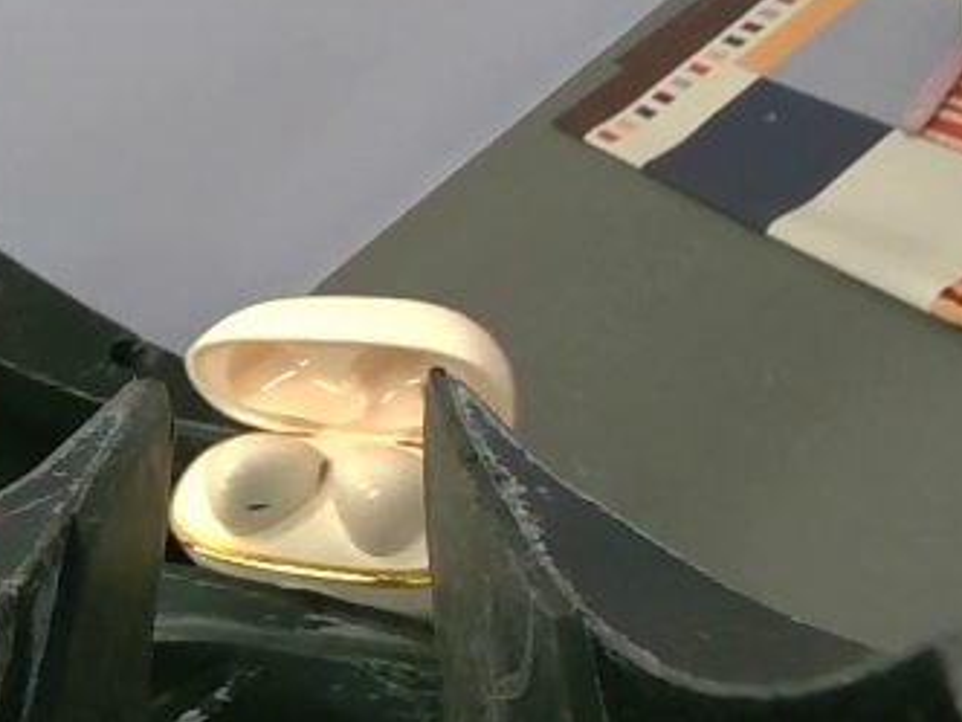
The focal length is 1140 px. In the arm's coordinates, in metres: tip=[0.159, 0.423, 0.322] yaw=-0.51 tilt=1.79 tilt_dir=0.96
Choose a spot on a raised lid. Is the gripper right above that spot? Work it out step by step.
Raised lid: pixel (334, 361)
Spot straight below the gripper: (357, 491)
Offset right in the image ~ 0.001 m
Offset up in the image ~ 0.017 m
Image right, in the arm's axes = (cos(yaw), sin(yaw)) = (cos(-0.51), sin(-0.51)) = (0.873, -0.488)
Image up, in the arm's axes = (-sin(yaw), cos(yaw)) = (0.488, 0.873)
Move = offset right * image right + offset up * image up = 0.001 * (0.873, -0.488) + 0.017 * (0.488, 0.873) = (0.009, 0.014) m
New position = tip + move = (0.159, 0.423) + (0.009, 0.014) = (0.168, 0.437) m
Length of the move = sqrt(0.009**2 + 0.014**2) = 0.017 m
Lined up (within 0.02 m)? 0.017 < 0.02, so yes
